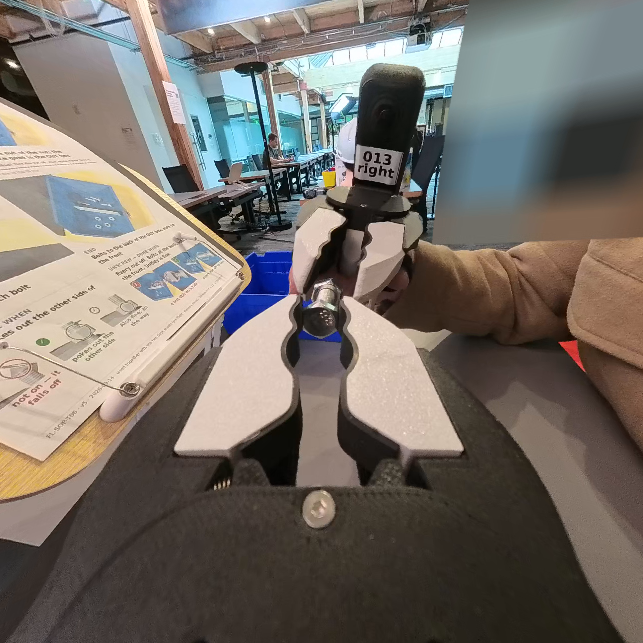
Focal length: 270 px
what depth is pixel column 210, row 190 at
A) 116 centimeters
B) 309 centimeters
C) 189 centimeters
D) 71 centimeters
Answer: B
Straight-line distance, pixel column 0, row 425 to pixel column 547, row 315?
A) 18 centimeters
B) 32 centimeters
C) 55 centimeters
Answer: C
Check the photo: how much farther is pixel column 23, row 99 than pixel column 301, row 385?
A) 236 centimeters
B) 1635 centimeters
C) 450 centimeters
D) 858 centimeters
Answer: C
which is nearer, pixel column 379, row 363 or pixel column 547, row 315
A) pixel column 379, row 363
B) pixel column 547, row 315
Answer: A
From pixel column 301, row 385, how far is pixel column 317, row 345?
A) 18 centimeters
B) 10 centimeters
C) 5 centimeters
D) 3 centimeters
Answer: B
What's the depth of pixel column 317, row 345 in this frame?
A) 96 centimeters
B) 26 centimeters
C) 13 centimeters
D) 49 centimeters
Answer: D
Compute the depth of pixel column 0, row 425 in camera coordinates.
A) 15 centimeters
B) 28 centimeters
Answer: A
